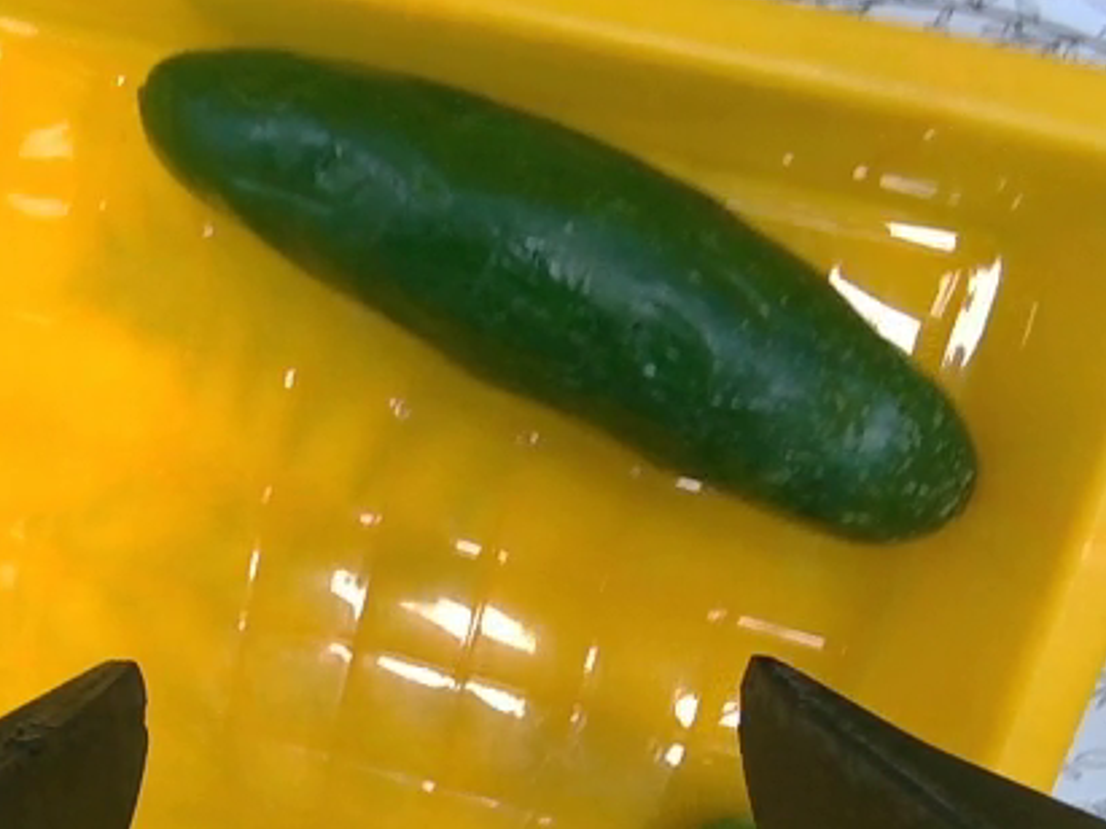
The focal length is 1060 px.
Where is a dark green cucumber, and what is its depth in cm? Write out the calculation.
Position in the image: (585, 281)
Edge pixels: (161, 68), (972, 474)
Span in the image = √((972 - 161)² + (474 - 68)²) = 907 px
Real span ≈ 16.4 cm
Depth = focal length × real span / span in the image = 1060 × 16.4 / 907 = 19.2 cm
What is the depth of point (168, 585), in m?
0.24
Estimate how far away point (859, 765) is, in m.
0.10
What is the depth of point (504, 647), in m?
0.23
